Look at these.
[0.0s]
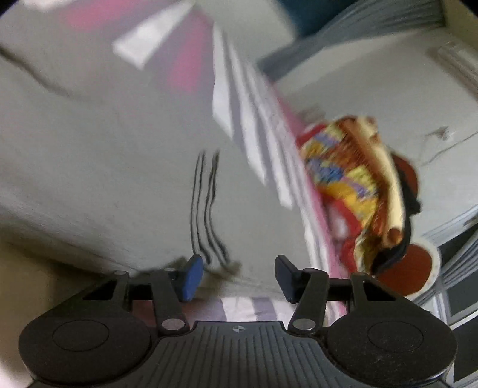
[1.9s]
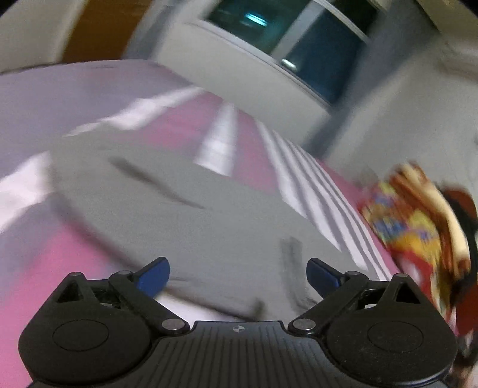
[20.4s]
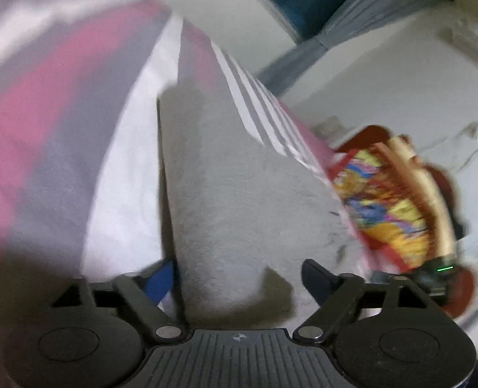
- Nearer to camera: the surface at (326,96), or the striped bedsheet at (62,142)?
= striped bedsheet at (62,142)
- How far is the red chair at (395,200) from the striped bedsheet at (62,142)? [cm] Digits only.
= 92
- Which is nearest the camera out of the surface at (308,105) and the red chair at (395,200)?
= red chair at (395,200)
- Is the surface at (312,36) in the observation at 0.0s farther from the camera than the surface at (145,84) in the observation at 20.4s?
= yes
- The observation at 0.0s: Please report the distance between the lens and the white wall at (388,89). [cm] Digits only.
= 136
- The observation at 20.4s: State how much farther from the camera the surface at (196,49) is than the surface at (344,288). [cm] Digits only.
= 43
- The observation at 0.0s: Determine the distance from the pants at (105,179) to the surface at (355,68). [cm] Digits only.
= 235
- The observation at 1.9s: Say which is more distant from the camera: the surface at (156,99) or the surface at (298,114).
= surface at (298,114)
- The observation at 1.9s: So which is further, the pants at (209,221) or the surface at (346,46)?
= surface at (346,46)
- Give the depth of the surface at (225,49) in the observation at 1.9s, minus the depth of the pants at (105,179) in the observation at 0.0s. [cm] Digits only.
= 135
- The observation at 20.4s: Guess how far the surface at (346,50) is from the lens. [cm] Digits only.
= 167
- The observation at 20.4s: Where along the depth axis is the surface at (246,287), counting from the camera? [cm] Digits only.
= 13
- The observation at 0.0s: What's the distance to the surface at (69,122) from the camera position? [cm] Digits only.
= 11
